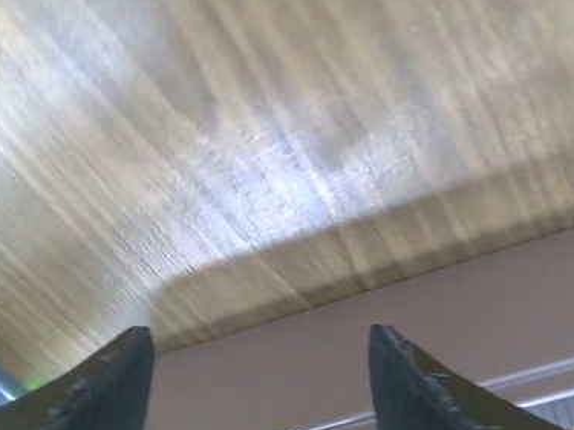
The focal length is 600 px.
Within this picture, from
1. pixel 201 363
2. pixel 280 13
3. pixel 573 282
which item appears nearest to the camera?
pixel 280 13

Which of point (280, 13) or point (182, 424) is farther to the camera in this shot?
point (182, 424)

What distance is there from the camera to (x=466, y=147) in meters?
0.18

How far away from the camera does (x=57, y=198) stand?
0.18 metres

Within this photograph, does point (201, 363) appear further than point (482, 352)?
Yes

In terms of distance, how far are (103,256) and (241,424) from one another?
0.231ft

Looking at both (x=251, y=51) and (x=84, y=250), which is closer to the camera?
(x=251, y=51)

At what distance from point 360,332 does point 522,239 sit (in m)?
0.06

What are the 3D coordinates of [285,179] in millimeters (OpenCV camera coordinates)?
(-1, -11, 182)

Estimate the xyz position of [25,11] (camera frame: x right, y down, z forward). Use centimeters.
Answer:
(-6.7, -5.2, 15.4)

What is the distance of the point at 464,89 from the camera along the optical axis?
0.556 feet

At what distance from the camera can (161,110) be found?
0.554 feet

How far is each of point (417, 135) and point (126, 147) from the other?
84mm

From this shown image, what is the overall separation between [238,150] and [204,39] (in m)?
0.03

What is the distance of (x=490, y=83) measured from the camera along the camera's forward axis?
0.554 ft

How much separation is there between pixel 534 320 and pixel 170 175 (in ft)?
0.38

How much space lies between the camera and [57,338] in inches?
8.35

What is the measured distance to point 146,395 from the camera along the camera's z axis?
139mm

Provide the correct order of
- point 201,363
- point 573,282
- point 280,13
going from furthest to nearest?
1. point 201,363
2. point 573,282
3. point 280,13

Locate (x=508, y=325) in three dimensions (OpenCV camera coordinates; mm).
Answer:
(65, 32, 176)

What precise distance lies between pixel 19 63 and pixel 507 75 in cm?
13.2

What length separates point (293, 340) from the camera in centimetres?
20.0

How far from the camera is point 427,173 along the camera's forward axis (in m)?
0.18
